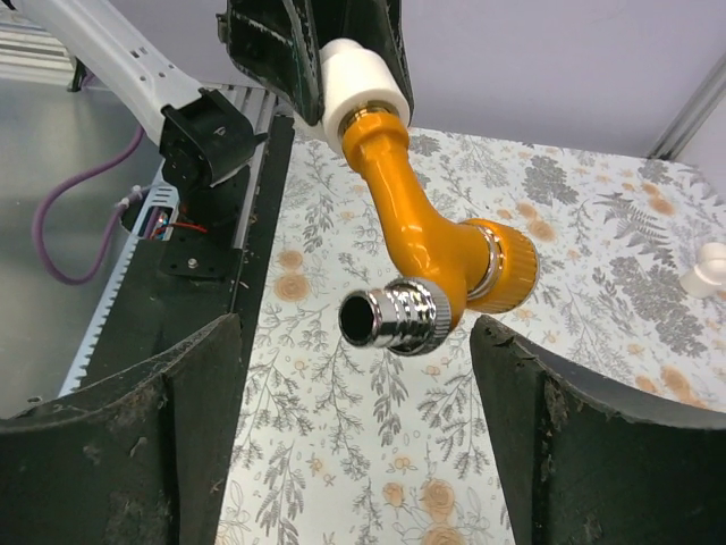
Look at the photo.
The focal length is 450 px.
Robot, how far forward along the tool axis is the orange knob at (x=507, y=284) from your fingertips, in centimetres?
2
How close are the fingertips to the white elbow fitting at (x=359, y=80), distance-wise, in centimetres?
10
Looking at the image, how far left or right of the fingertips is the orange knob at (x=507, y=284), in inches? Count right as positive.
2
